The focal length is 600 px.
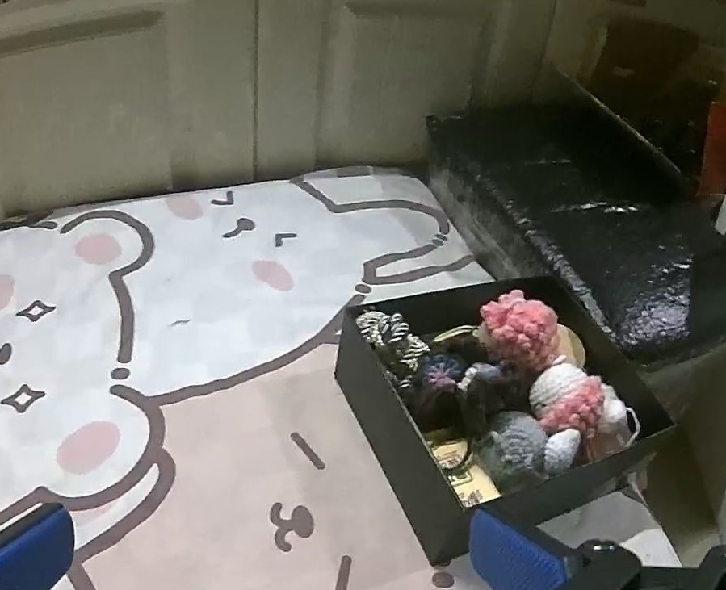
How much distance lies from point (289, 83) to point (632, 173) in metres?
0.369

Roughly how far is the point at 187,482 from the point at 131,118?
0.348 metres

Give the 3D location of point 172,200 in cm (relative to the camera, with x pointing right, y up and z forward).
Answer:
(-19.3, 10.0, 59.7)

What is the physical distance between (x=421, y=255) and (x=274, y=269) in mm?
144

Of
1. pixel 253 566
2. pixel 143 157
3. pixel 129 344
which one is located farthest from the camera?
pixel 143 157

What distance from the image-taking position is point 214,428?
0.417 m

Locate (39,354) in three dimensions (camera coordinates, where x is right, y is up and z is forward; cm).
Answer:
(-25.5, -4.3, 43.0)

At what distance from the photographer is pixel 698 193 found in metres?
0.598

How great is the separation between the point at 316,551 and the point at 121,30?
1.471 ft

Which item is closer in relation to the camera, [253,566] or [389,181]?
[253,566]

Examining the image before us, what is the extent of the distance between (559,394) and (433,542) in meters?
0.127

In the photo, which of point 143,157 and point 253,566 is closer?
point 253,566

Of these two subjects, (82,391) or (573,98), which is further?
(573,98)

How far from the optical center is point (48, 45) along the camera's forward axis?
441 millimetres

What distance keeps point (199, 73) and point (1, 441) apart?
1.202 ft

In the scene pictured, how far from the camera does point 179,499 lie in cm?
36.9

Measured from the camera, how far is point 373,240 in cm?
59.7

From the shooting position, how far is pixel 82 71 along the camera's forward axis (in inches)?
18.68

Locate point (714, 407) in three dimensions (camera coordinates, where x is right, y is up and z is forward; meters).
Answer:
(0.398, -0.111, 0.587)

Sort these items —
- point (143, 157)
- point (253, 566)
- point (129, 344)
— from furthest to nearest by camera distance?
point (143, 157) → point (129, 344) → point (253, 566)

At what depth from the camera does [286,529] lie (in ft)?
1.198

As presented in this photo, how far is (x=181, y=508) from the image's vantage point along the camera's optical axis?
36.3 cm

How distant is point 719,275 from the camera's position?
0.522 meters
